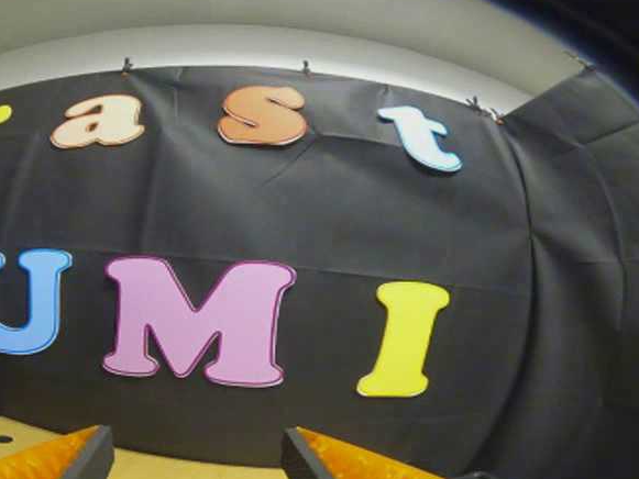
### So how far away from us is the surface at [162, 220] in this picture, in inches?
About 23.1 inches.

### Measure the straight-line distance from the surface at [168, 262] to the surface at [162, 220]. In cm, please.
About 9.5 centimetres.

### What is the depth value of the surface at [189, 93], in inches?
About 26.4 inches.

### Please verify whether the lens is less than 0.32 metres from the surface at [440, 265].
No.

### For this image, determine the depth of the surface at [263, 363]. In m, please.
About 0.590 metres.

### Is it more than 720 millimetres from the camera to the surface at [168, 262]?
No.

